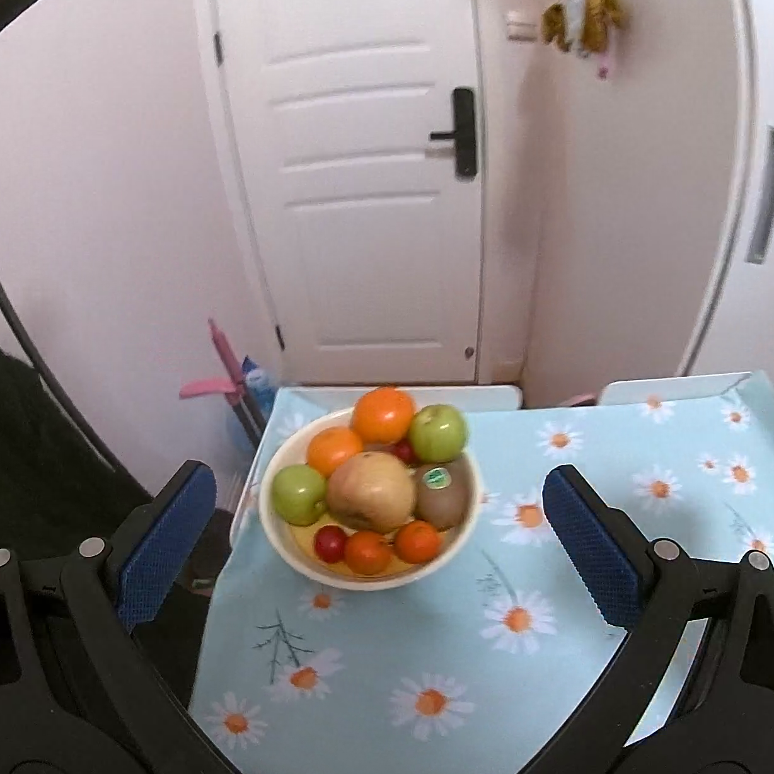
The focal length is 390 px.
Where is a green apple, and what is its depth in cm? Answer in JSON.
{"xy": [438, 430], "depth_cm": 32.9}
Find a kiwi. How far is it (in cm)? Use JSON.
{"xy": [442, 485], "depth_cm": 31.5}
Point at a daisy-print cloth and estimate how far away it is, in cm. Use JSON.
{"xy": [442, 681], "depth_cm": 21.2}
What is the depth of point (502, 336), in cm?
140.0
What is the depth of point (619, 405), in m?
0.41
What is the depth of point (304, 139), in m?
1.02
